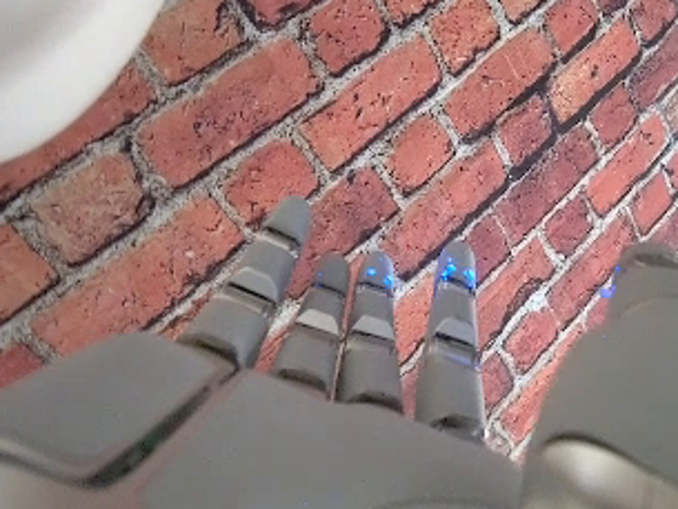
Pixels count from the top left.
The camera is separated from the point at (354, 250) by 54.2 cm.
From the lens, the brick wall at (439, 72) is about 57.2 cm away.
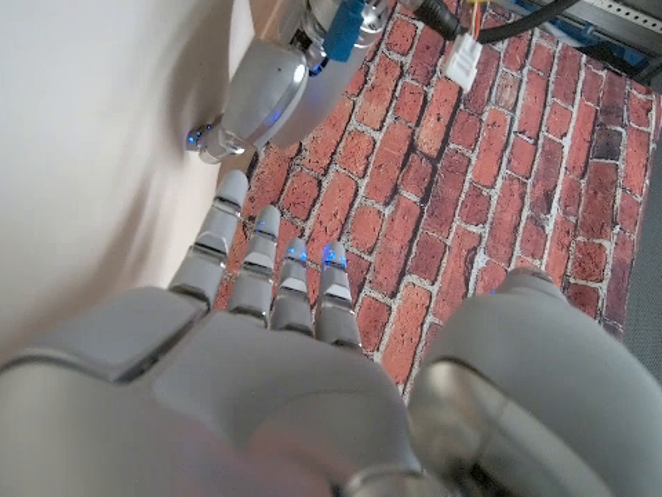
The camera is separated from the point at (473, 93) by 71.2 cm.
From the lens, the point at (647, 332) is about 125.2 cm away.
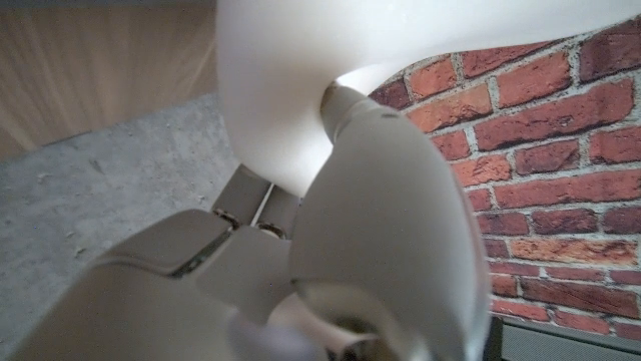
The camera is separated from the point at (155, 43) by 16.7 cm.
From the lens, the point at (205, 35) is about 18.9 cm away.
